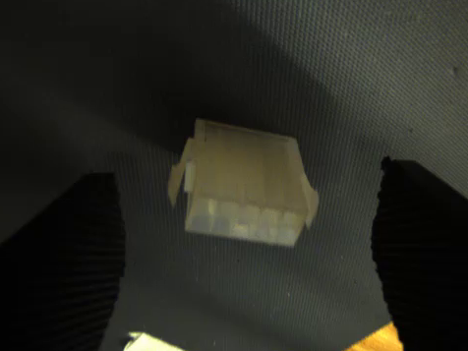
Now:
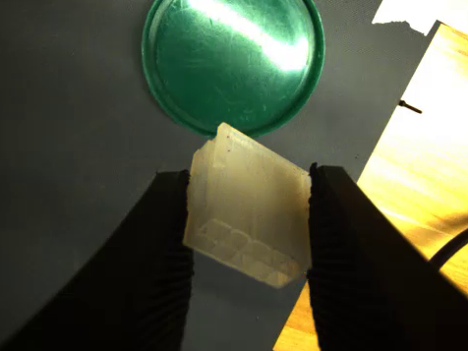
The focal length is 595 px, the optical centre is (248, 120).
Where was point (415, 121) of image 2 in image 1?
out of view
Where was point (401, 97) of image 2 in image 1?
out of view
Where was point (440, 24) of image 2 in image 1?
out of view
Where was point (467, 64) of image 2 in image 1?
out of view
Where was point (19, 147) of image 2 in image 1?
out of view
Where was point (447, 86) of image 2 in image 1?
out of view
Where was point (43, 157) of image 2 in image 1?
out of view
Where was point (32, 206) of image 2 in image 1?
out of view
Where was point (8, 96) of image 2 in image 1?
out of view
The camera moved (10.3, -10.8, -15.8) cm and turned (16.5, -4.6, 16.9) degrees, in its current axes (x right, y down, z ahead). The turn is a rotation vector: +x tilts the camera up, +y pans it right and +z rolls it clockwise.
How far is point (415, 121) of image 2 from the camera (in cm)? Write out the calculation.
Match in image 1: out of view, so can't triangulate
Depth ≈ 30.4 cm
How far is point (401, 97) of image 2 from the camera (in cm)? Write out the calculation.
Match in image 1: out of view, so can't triangulate
Depth ≈ 29.8 cm
